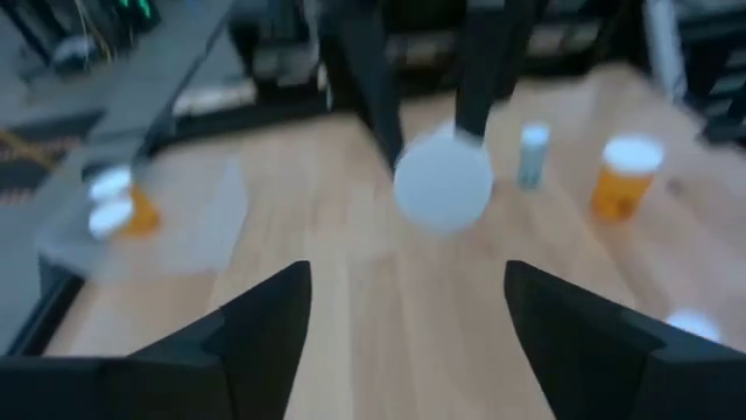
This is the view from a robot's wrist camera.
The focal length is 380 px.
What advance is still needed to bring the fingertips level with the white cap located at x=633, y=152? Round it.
23 centimeters in the pointing direction.
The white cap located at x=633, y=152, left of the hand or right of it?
Right, I think.
